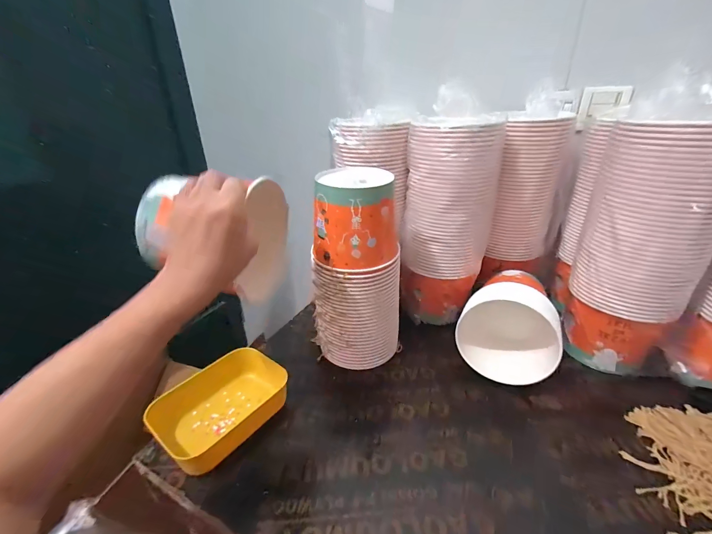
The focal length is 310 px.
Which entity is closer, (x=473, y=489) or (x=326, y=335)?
(x=473, y=489)

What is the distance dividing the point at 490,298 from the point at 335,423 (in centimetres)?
34.2

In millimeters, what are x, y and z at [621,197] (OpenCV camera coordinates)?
(410, -108, 486)

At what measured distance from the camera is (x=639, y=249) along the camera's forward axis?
1.582 feet

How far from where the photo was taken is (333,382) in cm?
58.5

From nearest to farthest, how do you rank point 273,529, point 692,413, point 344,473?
1. point 273,529
2. point 344,473
3. point 692,413

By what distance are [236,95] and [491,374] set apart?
1.29 meters

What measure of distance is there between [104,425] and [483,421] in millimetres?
500

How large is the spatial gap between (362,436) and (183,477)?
25.6 cm

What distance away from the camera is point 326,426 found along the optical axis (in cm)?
50.8

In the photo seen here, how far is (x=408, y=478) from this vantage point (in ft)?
1.43

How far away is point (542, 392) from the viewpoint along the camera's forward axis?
1.809 feet

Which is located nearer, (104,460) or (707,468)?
(707,468)

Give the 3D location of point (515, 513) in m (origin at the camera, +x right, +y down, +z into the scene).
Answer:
(0.201, 0.310, 0.396)

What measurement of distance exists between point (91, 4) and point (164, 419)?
1041 mm

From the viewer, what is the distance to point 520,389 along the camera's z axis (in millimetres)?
560

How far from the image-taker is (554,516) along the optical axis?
0.39 meters

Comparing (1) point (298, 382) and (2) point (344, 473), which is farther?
(1) point (298, 382)

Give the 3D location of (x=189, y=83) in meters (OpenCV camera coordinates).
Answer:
(-0.637, -0.702, 1.200)

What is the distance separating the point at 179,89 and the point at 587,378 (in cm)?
148.3

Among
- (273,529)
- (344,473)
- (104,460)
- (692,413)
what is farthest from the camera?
(104,460)

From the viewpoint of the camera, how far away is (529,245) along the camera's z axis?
0.73m

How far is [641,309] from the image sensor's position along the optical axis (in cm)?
50.4
